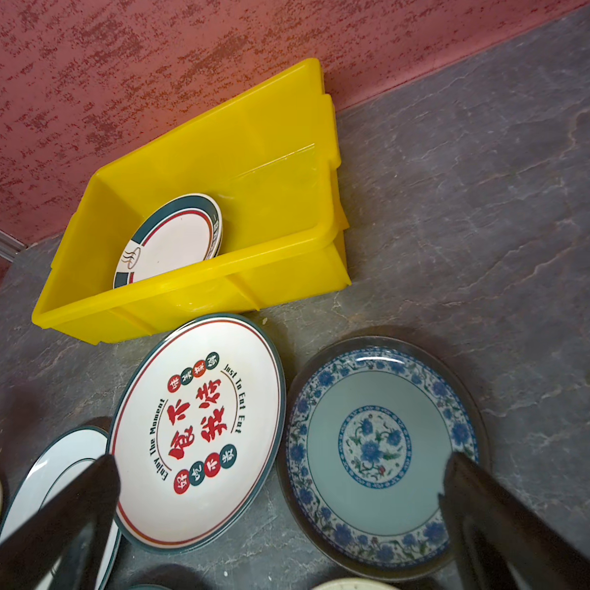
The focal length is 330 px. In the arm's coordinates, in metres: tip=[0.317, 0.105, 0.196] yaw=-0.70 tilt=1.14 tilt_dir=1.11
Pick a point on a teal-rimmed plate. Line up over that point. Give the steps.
Teal-rimmed plate: at (381, 408)
Spot straight below the gripper: (393, 510)
Error right in the picture ~ 0.004 m
Error up in the picture ~ 0.064 m
Picture right, in the arm's axes = (cos(yaw), sin(yaw)) = (cos(-0.70), sin(-0.70)) = (0.765, -0.644)
Picture up, in the arm's axes = (-sin(yaw), cos(yaw)) = (0.644, 0.765)
Move = error right * picture right + error up * picture up = 0.004 * (0.765, -0.644) + 0.064 * (0.644, 0.765) = (0.044, 0.046) m
Goal = tip + move = (0.317, 0.105) + (0.044, 0.046) = (0.361, 0.151) m
Length of the move = sqrt(0.044**2 + 0.046**2) = 0.064 m
Lined up before the move (within 0.02 m)? 0.064 >= 0.02, so no
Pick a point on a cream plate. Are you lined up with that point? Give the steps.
Cream plate: at (200, 410)
Spot straight below the gripper: (393, 510)
Error right in the picture ~ -0.167 m
Error up in the picture ~ 0.084 m
Picture right, in the arm's axes = (cos(yaw), sin(yaw)) = (cos(-0.70), sin(-0.70)) = (0.765, -0.644)
Picture up, in the arm's axes = (-sin(yaw), cos(yaw)) = (0.644, 0.765)
Move = error right * picture right + error up * picture up = -0.167 * (0.765, -0.644) + 0.084 * (0.644, 0.765) = (-0.074, 0.172) m
Goal = tip + move = (0.317, 0.105) + (-0.074, 0.172) = (0.243, 0.277) m
Length of the move = sqrt((-0.074)**2 + 0.172**2) = 0.187 m
Lined up (within 0.02 m)? 0.187 >= 0.02, so no
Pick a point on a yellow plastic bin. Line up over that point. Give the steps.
Yellow plastic bin: at (256, 154)
Spot straight below the gripper: (393, 510)
Error right in the picture ~ -0.096 m
Error up in the picture ~ 0.392 m
Picture right, in the arm's axes = (cos(yaw), sin(yaw)) = (cos(-0.70), sin(-0.70)) = (0.765, -0.644)
Picture up, in the arm's axes = (-sin(yaw), cos(yaw)) = (0.644, 0.765)
Move = error right * picture right + error up * picture up = -0.096 * (0.765, -0.644) + 0.392 * (0.644, 0.765) = (0.179, 0.362) m
Goal = tip + move = (0.317, 0.105) + (0.179, 0.362) = (0.496, 0.467) m
Length of the move = sqrt(0.179**2 + 0.362**2) = 0.404 m
Lined up before the move (within 0.02 m)? 0.404 >= 0.02, so no
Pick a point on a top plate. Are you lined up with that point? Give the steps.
Top plate: at (178, 238)
Spot straight below the gripper: (393, 510)
Error right in the picture ~ -0.227 m
Error up in the picture ~ 0.310 m
Picture right, in the arm's axes = (cos(yaw), sin(yaw)) = (cos(-0.70), sin(-0.70)) = (0.765, -0.644)
Picture up, in the arm's axes = (-sin(yaw), cos(yaw)) = (0.644, 0.765)
Move = error right * picture right + error up * picture up = -0.227 * (0.765, -0.644) + 0.310 * (0.644, 0.765) = (0.026, 0.383) m
Goal = tip + move = (0.317, 0.105) + (0.026, 0.383) = (0.343, 0.488) m
Length of the move = sqrt(0.026**2 + 0.383**2) = 0.384 m
Lined up (within 0.02 m)? 0.384 >= 0.02, so no
